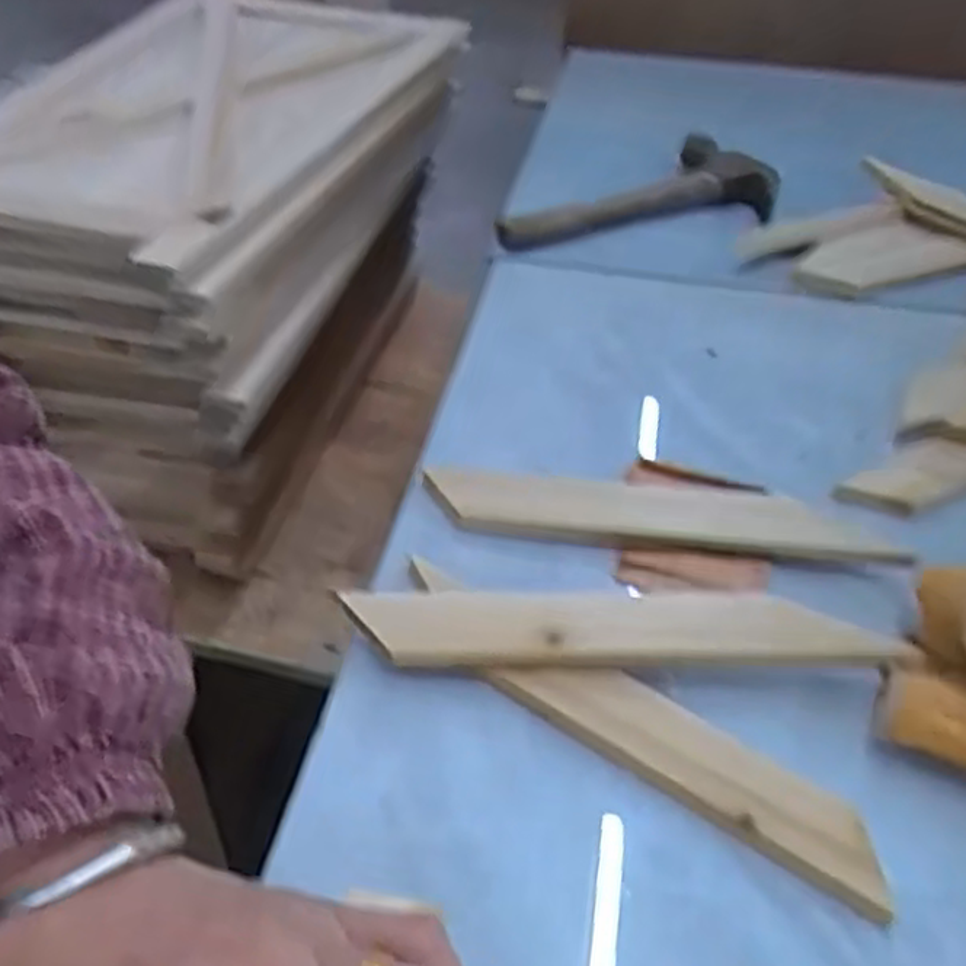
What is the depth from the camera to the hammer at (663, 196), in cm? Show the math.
Edges: (496, 222), (778, 191)
True size across the view ~ 18.0 cm
Apparent size = sqrt((778 - 496)**2 + (222 - 191)**2) = 284 px
Focal length ~ 980 px
Depth = focal length * true size / apparent size = 980 * 18.0 / 284 = 62.1 cm
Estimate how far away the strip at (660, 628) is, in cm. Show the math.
Edges: (358, 628), (874, 632)
True size across the view ~ 18.3 cm
Apparent size = sqrt((874 - 358)**2 + (632 - 628)**2) = 516 px
Depth = focal length * true size / apparent size = 980 * 18.3 / 516 = 34.8 cm
